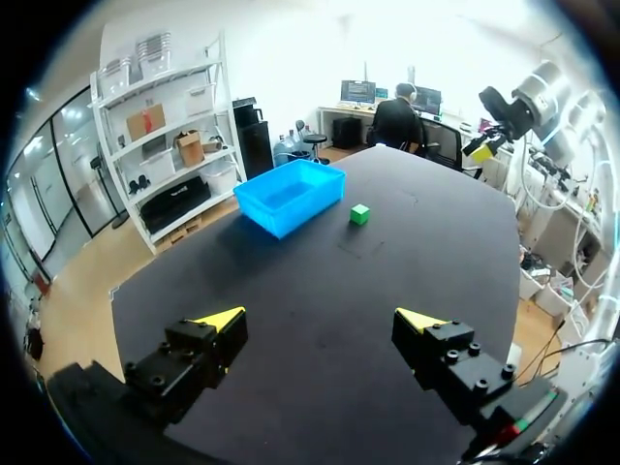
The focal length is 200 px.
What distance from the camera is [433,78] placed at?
6.674ft

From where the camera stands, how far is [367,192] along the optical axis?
543 millimetres

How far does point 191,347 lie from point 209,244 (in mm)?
397

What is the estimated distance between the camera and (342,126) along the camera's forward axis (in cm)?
260.7

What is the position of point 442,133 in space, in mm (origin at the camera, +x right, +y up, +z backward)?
(994, 840, -1276)

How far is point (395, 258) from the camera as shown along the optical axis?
359 mm

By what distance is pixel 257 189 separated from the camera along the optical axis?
0.492 m

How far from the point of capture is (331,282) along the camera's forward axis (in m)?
0.325

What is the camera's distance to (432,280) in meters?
0.313

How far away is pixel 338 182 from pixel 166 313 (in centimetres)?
46.4

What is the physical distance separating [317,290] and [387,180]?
1.446ft

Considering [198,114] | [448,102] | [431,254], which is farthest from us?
[448,102]

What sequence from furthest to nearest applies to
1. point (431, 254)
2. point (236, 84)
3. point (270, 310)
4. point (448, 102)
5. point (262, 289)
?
point (448, 102) → point (236, 84) → point (431, 254) → point (262, 289) → point (270, 310)

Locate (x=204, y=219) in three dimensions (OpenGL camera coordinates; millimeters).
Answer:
(-1055, 162, -1668)

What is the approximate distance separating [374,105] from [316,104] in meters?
0.823

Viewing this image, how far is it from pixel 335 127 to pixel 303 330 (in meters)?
3.007

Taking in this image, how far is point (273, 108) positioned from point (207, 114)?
1.055m

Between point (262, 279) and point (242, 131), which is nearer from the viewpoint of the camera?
point (262, 279)

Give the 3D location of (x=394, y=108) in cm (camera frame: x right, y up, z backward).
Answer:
(67.3, 114.3, -147.2)

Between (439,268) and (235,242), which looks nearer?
(439,268)

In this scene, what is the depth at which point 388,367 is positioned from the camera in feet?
0.694

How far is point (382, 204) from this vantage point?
49.4cm

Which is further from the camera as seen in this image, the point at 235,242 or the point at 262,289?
the point at 235,242
